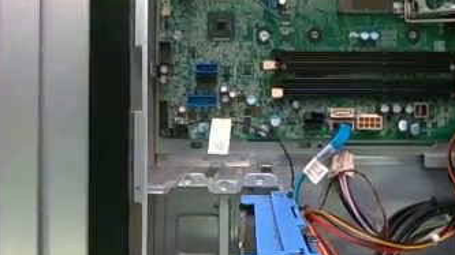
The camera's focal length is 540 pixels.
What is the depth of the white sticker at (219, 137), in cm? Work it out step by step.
Physical size ≈ 2.3 cm
Edges: (218, 153), (221, 119)
Apparent size = √((221 - 218)² + (153 - 119)²) = 34 px
Distance = focal length × physical size / apparent size = 540 × 2.3 / 34 = 36.5 cm
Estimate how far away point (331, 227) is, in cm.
36.0
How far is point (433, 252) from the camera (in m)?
0.424
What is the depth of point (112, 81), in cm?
25.8
